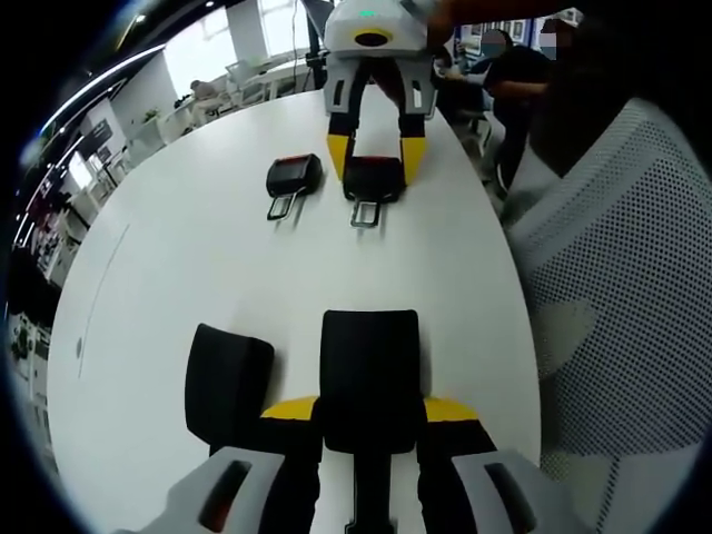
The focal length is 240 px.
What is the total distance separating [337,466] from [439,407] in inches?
3.06

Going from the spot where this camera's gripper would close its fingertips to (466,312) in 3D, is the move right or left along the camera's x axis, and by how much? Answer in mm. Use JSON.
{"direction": "right", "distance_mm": 67}

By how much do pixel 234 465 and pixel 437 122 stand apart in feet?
1.39

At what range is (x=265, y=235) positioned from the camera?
198 mm

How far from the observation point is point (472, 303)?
155mm

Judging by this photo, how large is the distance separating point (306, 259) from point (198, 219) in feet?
0.55

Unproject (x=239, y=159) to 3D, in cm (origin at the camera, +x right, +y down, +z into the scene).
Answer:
(-18.9, -18.5, 28.2)

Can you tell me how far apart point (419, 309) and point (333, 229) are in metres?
0.10

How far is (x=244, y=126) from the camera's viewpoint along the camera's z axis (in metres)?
0.37

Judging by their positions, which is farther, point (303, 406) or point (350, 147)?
point (350, 147)

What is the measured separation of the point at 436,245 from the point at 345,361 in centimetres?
11.7

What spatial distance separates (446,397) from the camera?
0.416ft

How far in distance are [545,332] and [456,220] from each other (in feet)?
0.40

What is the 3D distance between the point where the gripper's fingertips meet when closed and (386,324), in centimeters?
3.8

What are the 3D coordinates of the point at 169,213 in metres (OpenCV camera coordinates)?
(-0.286, -0.102, 0.244)

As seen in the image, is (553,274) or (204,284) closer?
(553,274)

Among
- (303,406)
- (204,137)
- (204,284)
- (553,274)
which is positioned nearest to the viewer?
(303,406)

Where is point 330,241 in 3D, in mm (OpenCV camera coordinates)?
(-28, -33, 188)

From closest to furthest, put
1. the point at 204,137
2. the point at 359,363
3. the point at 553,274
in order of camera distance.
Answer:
1. the point at 359,363
2. the point at 553,274
3. the point at 204,137

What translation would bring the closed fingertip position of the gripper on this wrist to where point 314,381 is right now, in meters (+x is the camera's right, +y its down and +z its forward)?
(-0.036, 0.004, 0.022)

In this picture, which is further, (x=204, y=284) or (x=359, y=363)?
(x=204, y=284)

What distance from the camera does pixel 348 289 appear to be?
0.546 ft

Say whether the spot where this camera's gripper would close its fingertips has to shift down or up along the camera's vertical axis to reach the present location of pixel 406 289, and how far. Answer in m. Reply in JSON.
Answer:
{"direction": "up", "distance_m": 0.054}

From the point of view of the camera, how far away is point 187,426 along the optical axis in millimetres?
99

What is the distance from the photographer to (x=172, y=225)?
227 mm

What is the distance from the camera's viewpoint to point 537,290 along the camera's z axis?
0.16m

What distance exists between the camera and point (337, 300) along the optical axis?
163 mm
